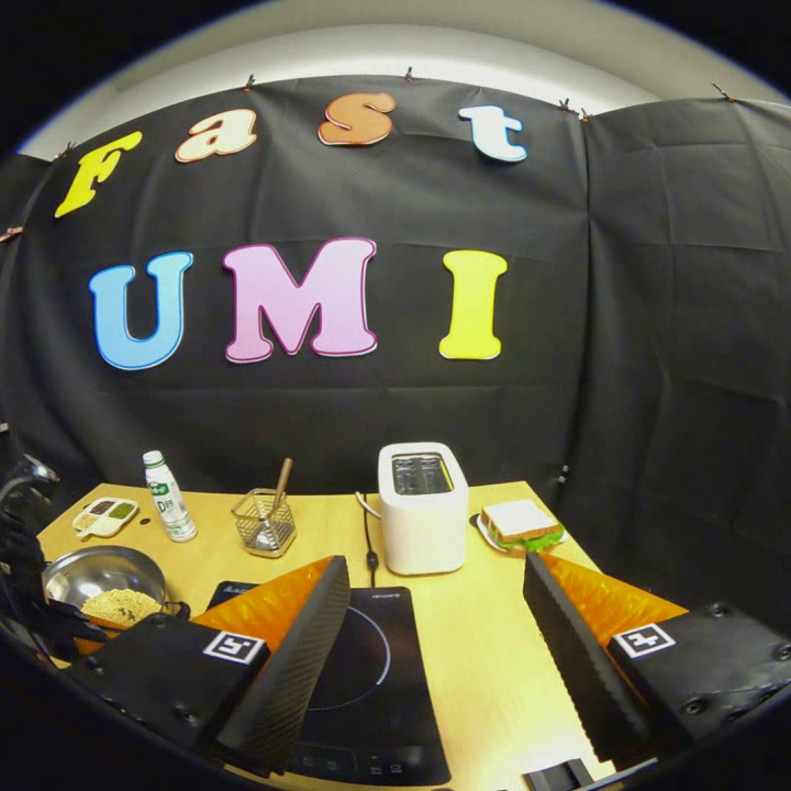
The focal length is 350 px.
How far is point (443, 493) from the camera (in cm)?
47.0
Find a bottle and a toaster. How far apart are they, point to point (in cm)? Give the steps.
Bottle: pixel (164, 490), depth ≈ 49.2 cm
Toaster: pixel (423, 490), depth ≈ 48.3 cm
Offset in the image plane ≈ 48.4 cm
Depth offset = 49.2 - 48.3 = 0.9 cm
Straight-line distance = √(offset in the image plane² + depth offset²) = √(48.4² + 0.9²) = 48.4 cm
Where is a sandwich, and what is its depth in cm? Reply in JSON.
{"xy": [521, 528], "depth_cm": 53.0}
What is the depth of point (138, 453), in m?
0.730
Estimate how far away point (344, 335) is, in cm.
83.2
